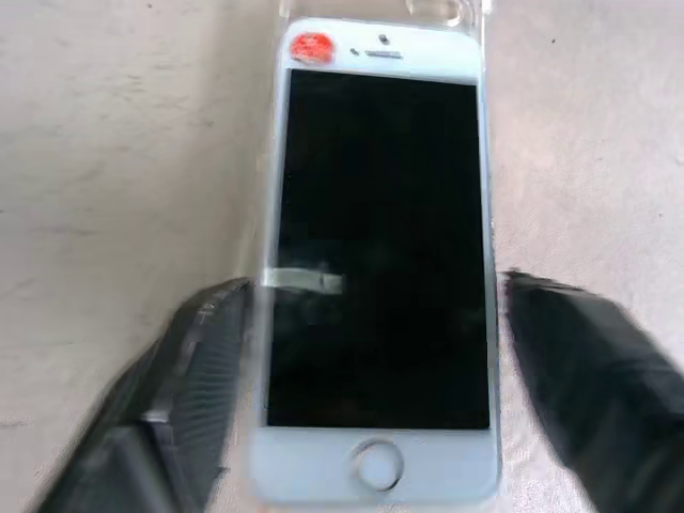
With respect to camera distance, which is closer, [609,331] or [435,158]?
[609,331]

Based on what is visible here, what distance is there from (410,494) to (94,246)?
0.096 metres

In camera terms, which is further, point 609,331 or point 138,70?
point 138,70

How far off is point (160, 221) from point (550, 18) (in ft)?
0.464

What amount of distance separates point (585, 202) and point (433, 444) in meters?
0.088

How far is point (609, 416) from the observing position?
0.064 meters

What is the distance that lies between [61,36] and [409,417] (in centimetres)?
14.1

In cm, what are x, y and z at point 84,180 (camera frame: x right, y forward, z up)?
(-6.8, 11.3, 2.1)

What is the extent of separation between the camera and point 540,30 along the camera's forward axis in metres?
0.138

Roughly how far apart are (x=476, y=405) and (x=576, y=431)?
0.023m

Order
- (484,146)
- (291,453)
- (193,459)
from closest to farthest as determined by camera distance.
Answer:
(193,459)
(291,453)
(484,146)

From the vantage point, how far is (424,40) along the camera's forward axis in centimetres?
11.4

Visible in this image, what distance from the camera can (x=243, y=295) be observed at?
93mm

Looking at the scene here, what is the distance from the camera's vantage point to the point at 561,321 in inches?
3.01

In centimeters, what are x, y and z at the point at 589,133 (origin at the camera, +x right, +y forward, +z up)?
(8.1, 13.3, 3.9)

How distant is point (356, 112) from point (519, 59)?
0.068m

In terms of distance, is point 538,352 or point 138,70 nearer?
point 538,352

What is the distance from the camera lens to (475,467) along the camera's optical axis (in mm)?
88

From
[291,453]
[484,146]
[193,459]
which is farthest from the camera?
[484,146]

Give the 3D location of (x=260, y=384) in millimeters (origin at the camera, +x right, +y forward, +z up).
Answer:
(-17, 90, -27)

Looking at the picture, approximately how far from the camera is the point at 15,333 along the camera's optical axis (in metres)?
0.101

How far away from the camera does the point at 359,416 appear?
8.9 centimetres

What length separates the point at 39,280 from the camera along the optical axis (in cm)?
10.4
